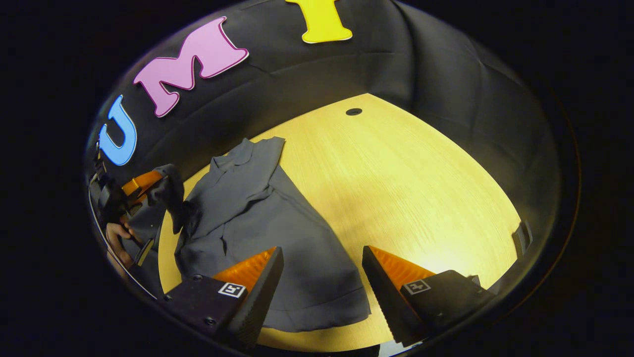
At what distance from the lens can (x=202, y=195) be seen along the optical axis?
457 mm

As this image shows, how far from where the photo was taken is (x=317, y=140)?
43.1 cm

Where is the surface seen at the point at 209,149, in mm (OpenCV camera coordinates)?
(-443, -152, 523)

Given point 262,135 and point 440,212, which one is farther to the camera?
point 262,135

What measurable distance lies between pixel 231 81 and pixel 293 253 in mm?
524

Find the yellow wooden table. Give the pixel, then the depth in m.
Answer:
(406, 188), 0.251 m

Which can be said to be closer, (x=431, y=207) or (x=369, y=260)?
(x=369, y=260)

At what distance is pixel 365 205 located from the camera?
0.260 metres

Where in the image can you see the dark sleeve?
[171,196]

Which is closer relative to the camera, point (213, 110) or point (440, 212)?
point (440, 212)

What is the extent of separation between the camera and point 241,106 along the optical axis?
1.393 feet

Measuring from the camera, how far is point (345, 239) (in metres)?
0.234

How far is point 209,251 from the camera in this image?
0.845 feet

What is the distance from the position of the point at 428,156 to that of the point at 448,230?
0.177 m

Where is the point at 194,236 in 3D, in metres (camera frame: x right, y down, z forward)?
(-0.355, 0.176, 0.330)

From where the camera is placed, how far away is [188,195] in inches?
19.48

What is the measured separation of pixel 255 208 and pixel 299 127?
0.345m

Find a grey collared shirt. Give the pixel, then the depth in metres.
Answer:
(257, 218), 0.310 metres

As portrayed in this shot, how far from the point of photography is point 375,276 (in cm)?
9.8

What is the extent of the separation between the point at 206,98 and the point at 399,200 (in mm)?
589
